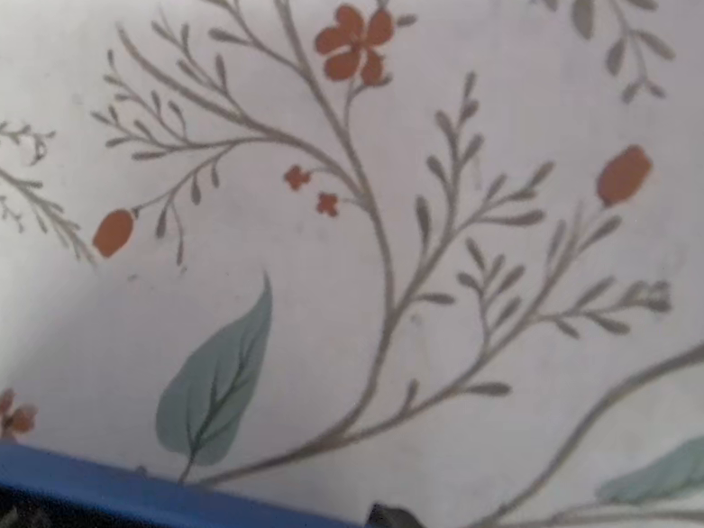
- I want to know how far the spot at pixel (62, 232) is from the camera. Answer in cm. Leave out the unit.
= 9.6
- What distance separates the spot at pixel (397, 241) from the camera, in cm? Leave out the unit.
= 11.0
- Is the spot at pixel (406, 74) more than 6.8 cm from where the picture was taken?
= Yes.
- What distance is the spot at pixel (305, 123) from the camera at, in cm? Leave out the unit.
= 10.4
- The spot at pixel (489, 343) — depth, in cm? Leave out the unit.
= 11.6
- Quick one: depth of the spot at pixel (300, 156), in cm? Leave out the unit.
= 10.5
